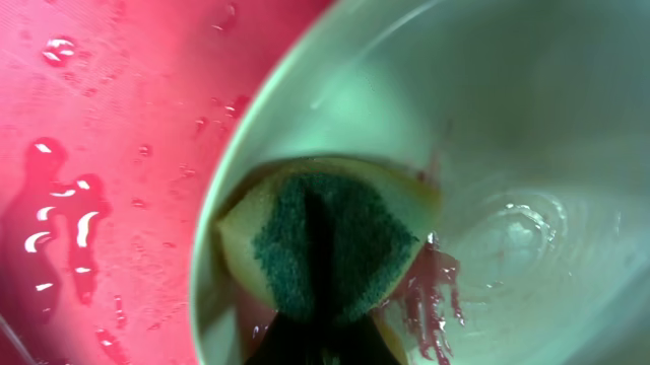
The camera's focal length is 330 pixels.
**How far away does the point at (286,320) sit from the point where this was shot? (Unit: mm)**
70mm

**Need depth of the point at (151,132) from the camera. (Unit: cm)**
7.4cm

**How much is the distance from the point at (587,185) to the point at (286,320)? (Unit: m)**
0.099m

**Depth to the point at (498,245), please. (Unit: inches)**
4.1in

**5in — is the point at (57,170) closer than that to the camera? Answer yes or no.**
yes

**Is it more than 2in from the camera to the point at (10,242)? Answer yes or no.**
yes

